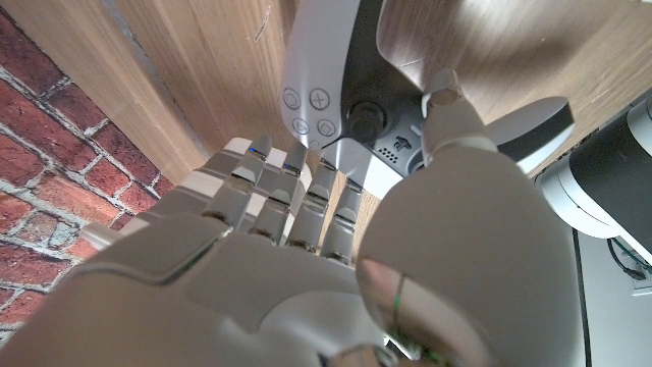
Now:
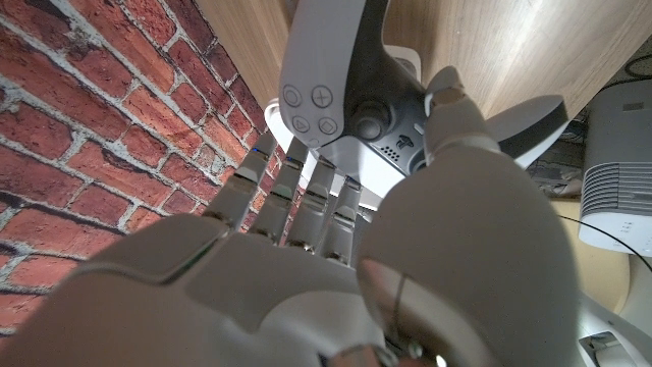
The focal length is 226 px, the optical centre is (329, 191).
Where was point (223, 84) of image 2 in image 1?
[80, 132]
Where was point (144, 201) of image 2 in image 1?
out of view
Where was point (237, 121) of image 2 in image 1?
[105, 176]
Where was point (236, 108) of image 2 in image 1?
[104, 160]
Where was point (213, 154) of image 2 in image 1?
[55, 222]
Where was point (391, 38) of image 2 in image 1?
[278, 142]
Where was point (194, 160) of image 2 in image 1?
[12, 236]
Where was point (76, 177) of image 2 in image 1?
out of view
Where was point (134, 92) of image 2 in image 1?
out of view
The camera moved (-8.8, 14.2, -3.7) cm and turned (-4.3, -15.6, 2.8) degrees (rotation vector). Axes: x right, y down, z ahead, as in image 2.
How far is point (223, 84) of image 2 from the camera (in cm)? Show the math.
Match in image 1: (80, 132)
Lens distortion: small, but non-square pixels can throw off triangulation
Depth by eye ≈ 62.4 cm
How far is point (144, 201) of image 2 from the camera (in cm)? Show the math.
Match in image 1: out of view, so can't triangulate
Depth by eye ≈ 53.3 cm
